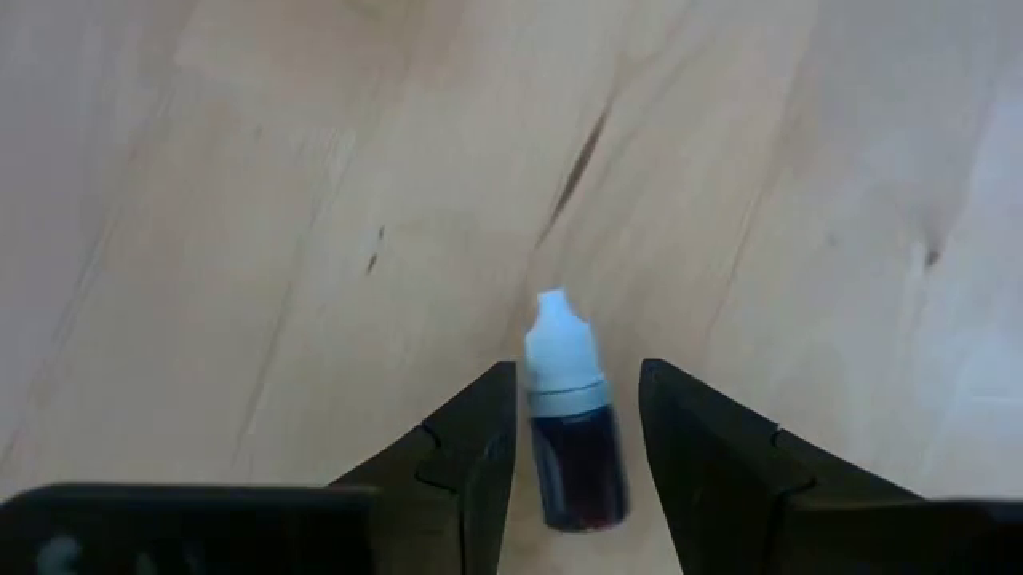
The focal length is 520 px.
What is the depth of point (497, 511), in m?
0.08
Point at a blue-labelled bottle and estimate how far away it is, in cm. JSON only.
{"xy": [577, 452], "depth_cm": 10.6}
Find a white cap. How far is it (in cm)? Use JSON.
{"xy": [566, 385], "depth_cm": 10.8}
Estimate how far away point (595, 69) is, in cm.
12.7
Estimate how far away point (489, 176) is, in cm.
12.3
